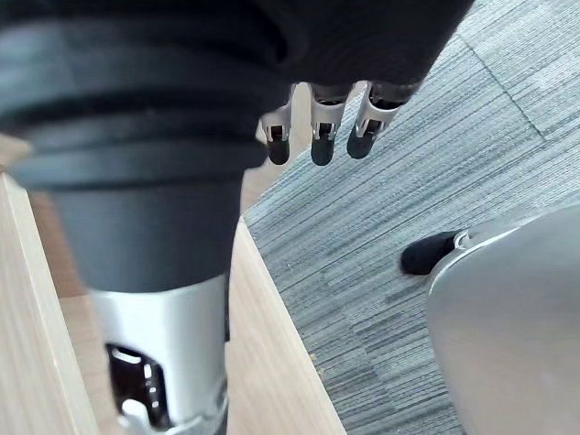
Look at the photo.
Query: Find the distance between the spot at pixel (259, 361) and the camera. Use cm. Round it. Return JSON.
Result: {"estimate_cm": 58}
Query: Is it the spot at pixel (241, 353) or the spot at pixel (136, 364) that's farther from the camera? Return JSON.
Result: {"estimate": "spot at pixel (241, 353)"}
Query: Say the depth of the spot at pixel (277, 407). Use cm. Round it. Return JSON.
Result: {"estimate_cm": 55}
Query: Which is farther away in this picture, the spot at pixel (286, 41) or the spot at pixel (523, 10)? Return JSON.
Result: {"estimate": "spot at pixel (523, 10)"}
Query: What's the camera depth reading for the spot at pixel (533, 151)? Use cm. Round it. Return JSON.
Result: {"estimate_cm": 52}
Query: Could you work out the distance between the spot at pixel (277, 407) and the spot at pixel (136, 364)? Use cm. Round it. Return JSON.
Result: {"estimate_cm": 61}
